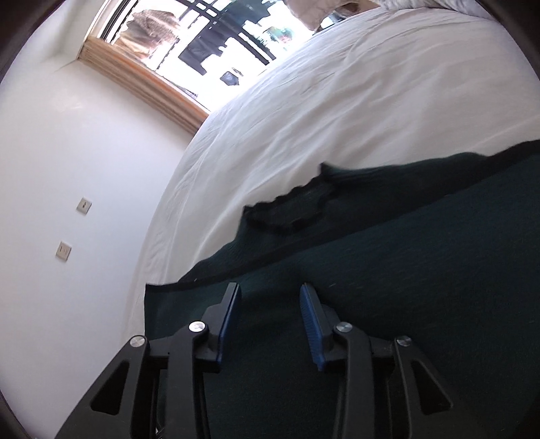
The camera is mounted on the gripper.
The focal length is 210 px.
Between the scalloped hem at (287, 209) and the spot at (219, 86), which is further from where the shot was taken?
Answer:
I think the spot at (219, 86).
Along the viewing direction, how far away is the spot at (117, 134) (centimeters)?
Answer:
That's 127.3 cm.
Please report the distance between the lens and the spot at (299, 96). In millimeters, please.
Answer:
It's about 292 mm away.
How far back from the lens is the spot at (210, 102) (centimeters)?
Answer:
Roughly 239.4 cm.
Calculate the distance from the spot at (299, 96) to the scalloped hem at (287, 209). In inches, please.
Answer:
Just about 9.8 in.
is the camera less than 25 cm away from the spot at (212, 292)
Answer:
yes
